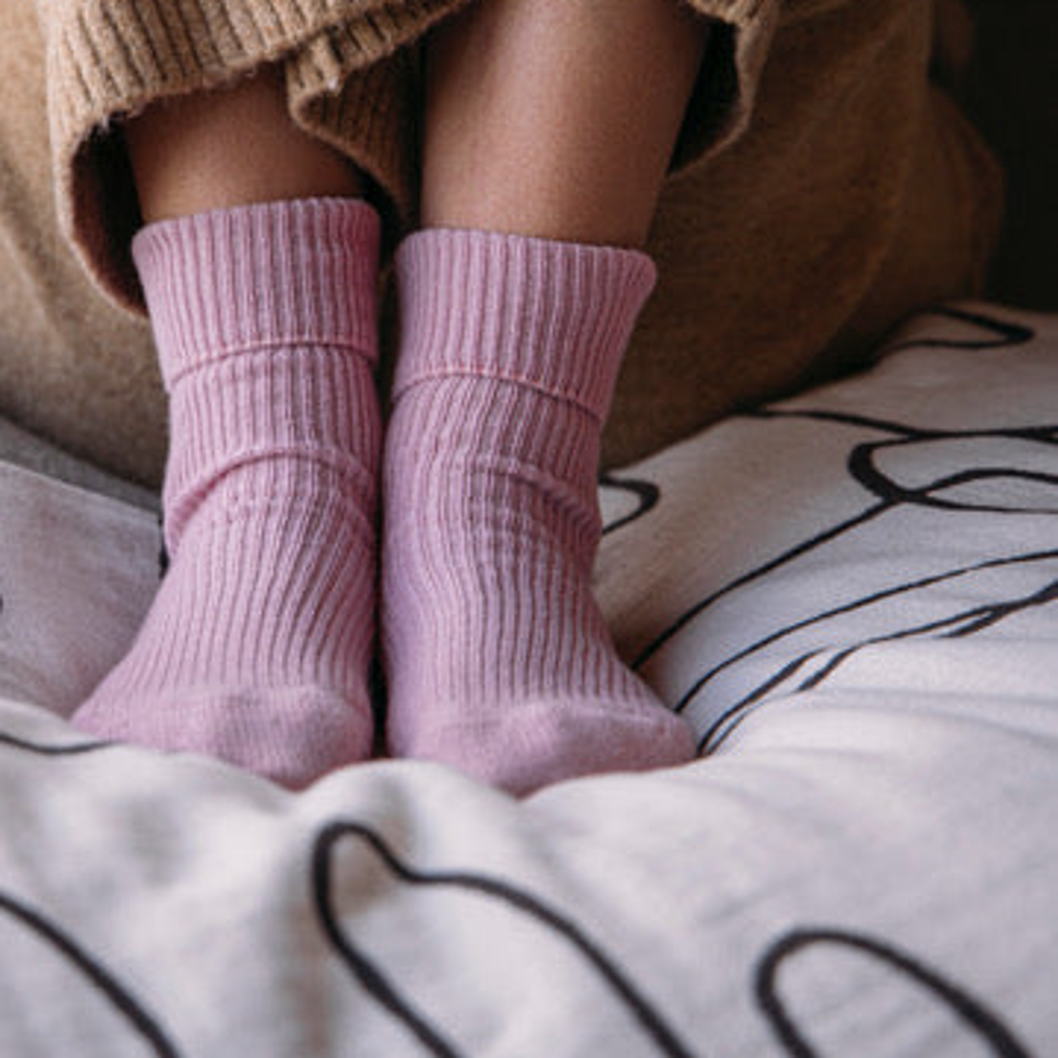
the pink sock located at [260, 495] range from camera: 908mm.
distance the pink sock located at [260, 495] to the spot at [315, 233]: 103mm.
the spot at [260, 692] distance from viewpoint: 846mm.
depth reading for the spot at [753, 938]: 727mm.
